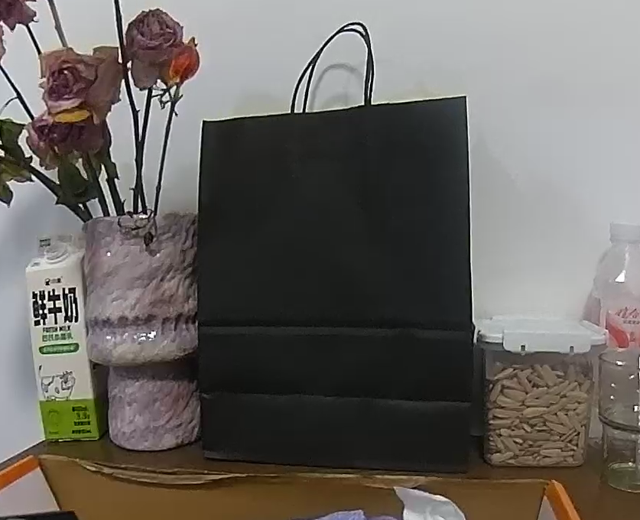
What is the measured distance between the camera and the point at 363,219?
1.606 feet

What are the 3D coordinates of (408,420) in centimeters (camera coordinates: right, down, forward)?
(7.7, 13.7, 47.3)

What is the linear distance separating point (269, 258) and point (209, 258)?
0.191 feet

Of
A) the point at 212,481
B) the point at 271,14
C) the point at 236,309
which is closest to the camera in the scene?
the point at 212,481

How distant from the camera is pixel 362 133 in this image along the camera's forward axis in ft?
1.613

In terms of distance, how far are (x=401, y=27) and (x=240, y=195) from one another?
10.31 inches

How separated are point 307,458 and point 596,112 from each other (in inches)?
18.14

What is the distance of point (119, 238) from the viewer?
529 mm

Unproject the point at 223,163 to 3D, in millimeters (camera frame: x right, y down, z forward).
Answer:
(-89, -93, 527)

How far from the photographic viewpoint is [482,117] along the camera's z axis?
0.570 m

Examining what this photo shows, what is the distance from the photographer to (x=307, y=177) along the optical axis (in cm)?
50.7

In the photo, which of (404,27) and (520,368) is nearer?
(520,368)

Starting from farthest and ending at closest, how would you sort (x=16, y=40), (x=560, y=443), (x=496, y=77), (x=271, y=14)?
(x=16, y=40) > (x=271, y=14) > (x=496, y=77) > (x=560, y=443)

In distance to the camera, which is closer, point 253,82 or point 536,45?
point 536,45

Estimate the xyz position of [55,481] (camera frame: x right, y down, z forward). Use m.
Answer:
(-0.179, 0.137, 0.329)

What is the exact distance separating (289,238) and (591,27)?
402mm

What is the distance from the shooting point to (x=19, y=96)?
0.678m

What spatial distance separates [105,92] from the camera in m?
0.469

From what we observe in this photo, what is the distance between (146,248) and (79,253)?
11.8 cm

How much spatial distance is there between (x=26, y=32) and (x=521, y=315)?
758mm

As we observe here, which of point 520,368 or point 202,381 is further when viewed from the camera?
point 202,381

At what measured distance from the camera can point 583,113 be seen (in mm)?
544

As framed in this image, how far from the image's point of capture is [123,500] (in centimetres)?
31.9
